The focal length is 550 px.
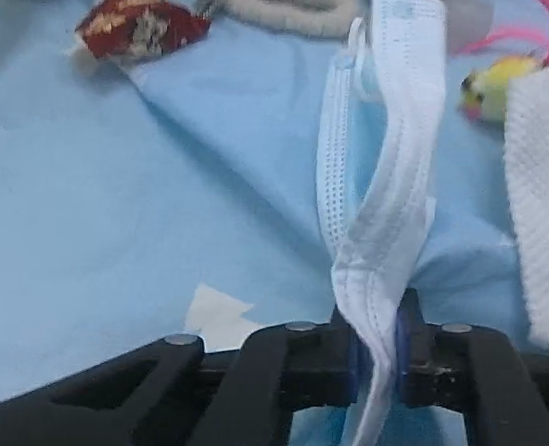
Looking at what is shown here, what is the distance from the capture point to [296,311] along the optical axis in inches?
7.57

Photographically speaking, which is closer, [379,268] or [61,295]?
[379,268]

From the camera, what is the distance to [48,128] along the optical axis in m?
0.235

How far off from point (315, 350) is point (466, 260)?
8.4 centimetres

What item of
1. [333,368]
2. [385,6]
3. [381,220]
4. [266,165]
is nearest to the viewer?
[333,368]

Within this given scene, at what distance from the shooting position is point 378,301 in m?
0.132

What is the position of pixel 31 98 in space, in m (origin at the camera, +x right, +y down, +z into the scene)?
(-0.120, -0.057, 0.243)

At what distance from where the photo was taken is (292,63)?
254mm

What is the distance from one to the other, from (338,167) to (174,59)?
0.130 m

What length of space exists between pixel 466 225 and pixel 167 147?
127 mm

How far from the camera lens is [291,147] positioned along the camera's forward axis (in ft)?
0.741

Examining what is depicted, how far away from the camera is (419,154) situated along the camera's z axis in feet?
0.436

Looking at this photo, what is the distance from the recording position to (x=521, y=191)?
0.622ft

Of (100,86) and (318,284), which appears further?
(100,86)

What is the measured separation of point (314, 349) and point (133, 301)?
10.9cm

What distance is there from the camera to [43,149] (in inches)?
9.03

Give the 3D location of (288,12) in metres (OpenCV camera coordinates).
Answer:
(0.005, -0.105, 0.262)

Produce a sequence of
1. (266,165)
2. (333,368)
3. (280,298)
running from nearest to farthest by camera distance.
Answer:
(333,368) → (280,298) → (266,165)

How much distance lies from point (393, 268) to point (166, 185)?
0.378 feet

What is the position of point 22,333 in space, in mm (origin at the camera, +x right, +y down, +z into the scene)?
(-96, 42, 189)

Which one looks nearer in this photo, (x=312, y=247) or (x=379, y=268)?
(x=379, y=268)

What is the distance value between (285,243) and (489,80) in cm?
11.3

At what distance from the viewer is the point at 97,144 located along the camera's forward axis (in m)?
0.231
